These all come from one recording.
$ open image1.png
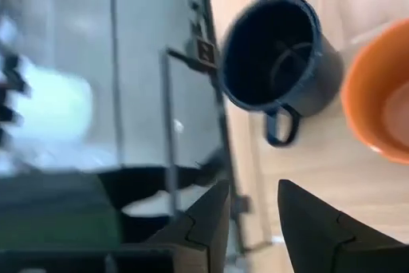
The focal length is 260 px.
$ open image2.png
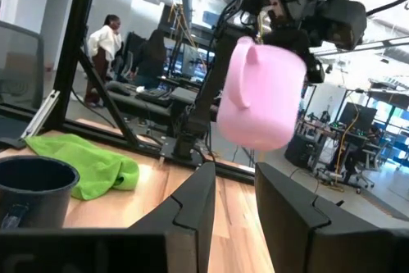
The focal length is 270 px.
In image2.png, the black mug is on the left.
